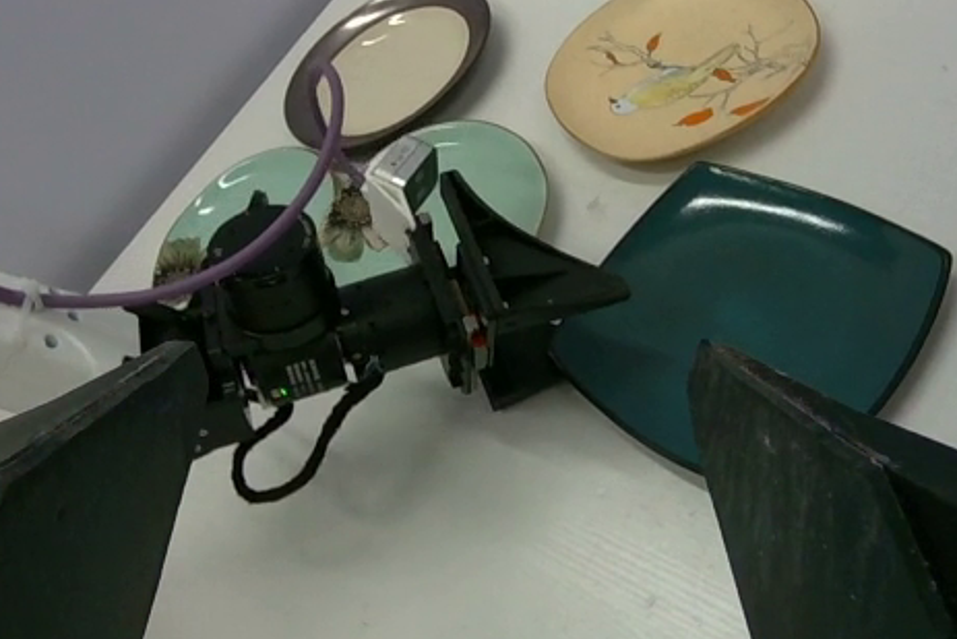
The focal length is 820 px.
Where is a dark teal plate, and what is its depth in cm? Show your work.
Location: (763, 267)
Opposite edges: (627, 235), (882, 405)
Span in the image = sqrt((882 - 627)^2 + (405 - 235)^2) = 306 px
True span: about 18.2 cm
Distance from the camera = focal length * true span / span in the image = 820 * 18.2 / 306 = 48.8 cm
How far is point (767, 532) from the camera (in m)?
0.111
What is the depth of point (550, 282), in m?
0.441
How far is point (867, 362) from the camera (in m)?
0.417
